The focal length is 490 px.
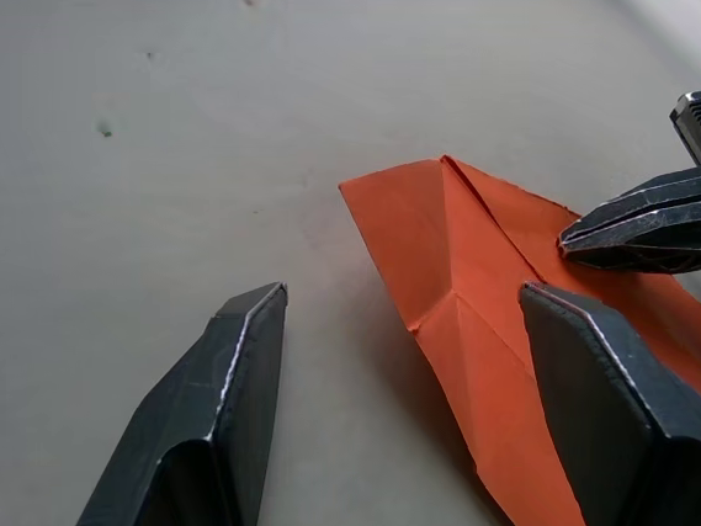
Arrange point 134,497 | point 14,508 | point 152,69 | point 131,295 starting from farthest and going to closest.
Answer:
point 152,69 → point 131,295 → point 14,508 → point 134,497

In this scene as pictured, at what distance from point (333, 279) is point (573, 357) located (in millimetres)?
60

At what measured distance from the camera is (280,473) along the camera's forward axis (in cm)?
9.0

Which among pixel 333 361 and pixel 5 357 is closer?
pixel 5 357

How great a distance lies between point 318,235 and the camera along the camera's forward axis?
0.123 metres

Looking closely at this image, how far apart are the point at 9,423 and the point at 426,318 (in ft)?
0.252

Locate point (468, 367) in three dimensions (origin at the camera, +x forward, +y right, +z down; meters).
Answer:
(0.101, 0.025, 0.022)

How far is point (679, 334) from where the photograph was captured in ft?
0.528

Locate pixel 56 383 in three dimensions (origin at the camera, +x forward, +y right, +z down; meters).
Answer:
(0.086, -0.052, 0.021)

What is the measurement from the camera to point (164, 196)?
0.371 ft

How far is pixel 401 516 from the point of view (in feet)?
0.311

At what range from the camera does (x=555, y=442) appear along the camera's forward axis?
0.262 feet

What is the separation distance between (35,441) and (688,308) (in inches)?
8.01

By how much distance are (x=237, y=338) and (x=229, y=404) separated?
12 mm

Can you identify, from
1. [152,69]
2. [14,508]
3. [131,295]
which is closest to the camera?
[14,508]

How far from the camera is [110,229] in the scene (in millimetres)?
104

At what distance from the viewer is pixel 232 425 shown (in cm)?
6.1

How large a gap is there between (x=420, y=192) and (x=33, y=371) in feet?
0.312

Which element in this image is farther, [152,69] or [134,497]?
[152,69]

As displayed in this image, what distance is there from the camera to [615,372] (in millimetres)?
63

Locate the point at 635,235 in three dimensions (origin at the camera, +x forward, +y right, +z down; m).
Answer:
(0.146, 0.088, -0.008)

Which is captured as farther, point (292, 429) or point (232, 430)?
point (292, 429)

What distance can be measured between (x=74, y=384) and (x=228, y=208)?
0.165 feet
